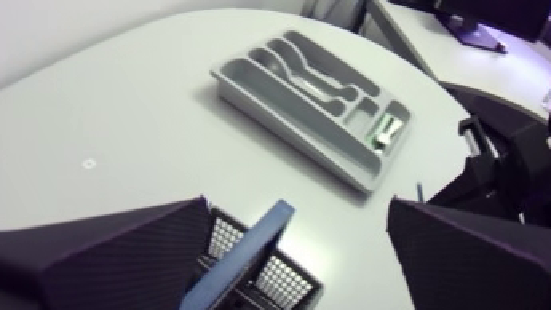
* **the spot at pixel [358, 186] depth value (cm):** 57.9
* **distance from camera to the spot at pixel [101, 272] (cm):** 5.8
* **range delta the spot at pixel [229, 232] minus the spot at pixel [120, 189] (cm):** -8.5
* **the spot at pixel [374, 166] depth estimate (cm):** 63.5
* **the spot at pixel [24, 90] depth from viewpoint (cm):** 55.0
